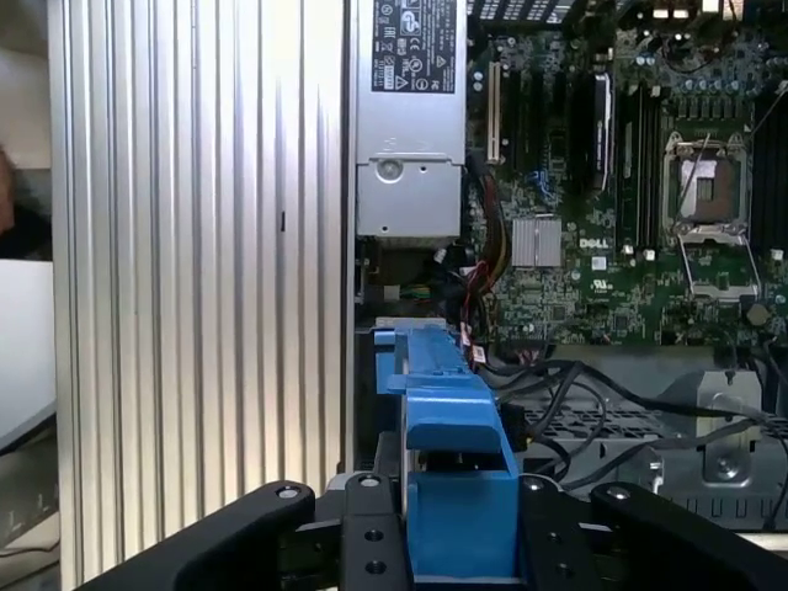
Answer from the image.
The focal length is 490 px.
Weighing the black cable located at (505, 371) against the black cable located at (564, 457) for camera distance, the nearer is the black cable located at (564, 457).
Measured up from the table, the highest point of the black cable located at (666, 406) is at 0.10 m.
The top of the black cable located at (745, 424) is 0.13 m above the table.
